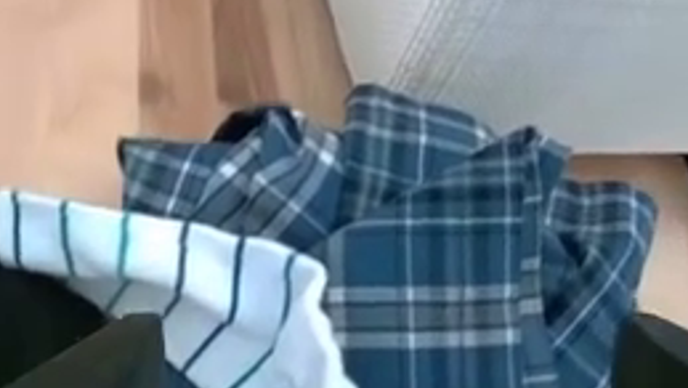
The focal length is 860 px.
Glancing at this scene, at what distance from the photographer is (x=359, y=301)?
12.98 inches

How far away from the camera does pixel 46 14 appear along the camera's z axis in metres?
0.456

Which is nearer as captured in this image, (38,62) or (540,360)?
(540,360)

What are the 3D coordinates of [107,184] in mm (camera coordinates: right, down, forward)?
(-115, -4, 413)

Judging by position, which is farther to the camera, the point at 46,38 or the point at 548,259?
the point at 46,38

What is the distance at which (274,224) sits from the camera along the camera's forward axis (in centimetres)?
33.6

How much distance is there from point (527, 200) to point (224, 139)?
0.463ft

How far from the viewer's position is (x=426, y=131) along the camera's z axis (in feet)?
1.244

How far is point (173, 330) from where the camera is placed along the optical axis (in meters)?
0.333

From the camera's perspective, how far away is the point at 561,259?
0.366 metres

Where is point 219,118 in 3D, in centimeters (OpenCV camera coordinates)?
(-6.9, -4.1, 46.8)

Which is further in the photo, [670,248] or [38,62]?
[670,248]

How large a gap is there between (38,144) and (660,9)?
11.76 inches

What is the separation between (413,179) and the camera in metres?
0.357

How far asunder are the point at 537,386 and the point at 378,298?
0.233ft

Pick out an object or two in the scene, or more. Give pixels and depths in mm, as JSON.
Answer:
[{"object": "blue plaid shirt", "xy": [452, 309], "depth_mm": 328}]

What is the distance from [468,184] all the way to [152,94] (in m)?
0.203

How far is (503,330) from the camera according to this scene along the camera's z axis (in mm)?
329
